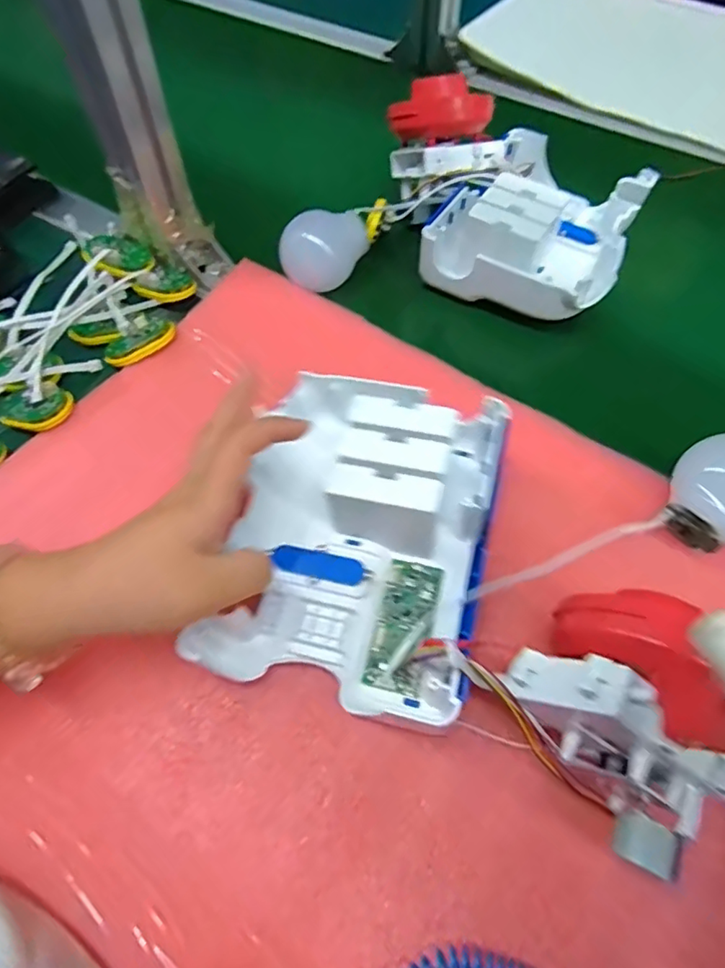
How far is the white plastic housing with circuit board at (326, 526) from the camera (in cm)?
30.3
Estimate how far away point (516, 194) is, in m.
0.408
